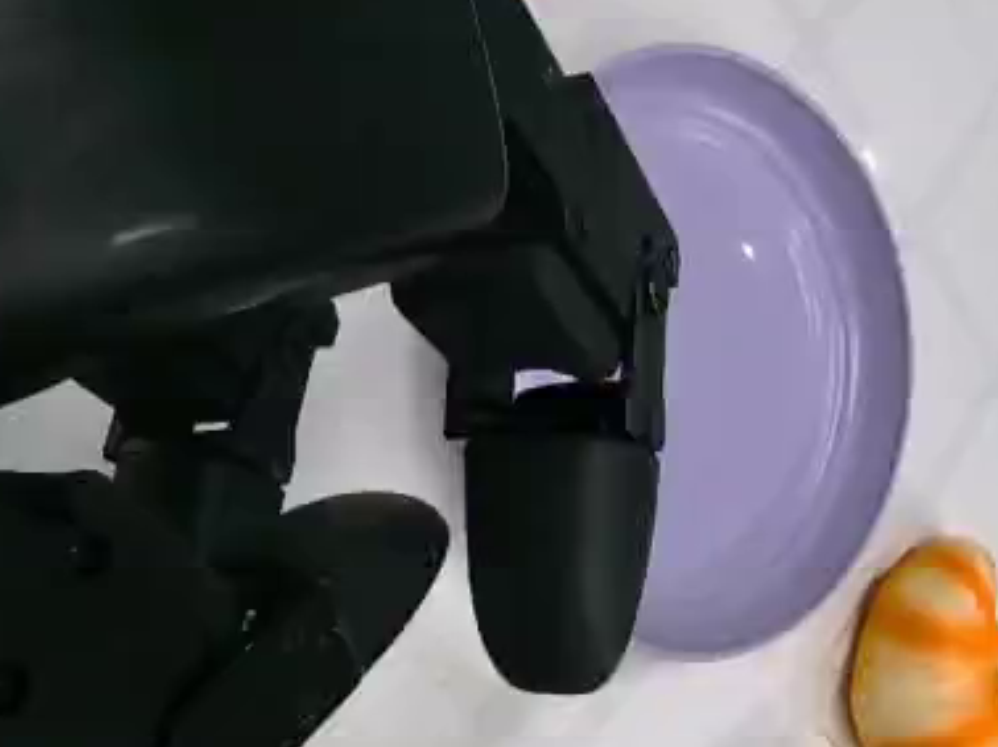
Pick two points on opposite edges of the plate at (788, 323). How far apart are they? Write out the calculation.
Physical size ≈ 19.7 cm
Edges: (743, 58), (783, 632)
Size in the image = sqrt((783 - 743)^2 + (632 - 58)^2) = 575 px
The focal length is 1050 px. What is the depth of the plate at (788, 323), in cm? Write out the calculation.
Depth = focal length * physical size / size in the image = 1050 * 19.7 / 575 = 36.0 cm
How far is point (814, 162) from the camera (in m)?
0.376
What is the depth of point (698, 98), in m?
0.351
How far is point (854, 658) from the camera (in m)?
0.419
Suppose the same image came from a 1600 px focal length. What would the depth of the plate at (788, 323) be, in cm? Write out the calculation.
Depth = focal length * physical size / size in the image = 1600 * 19.7 / 575 = 54.8 cm
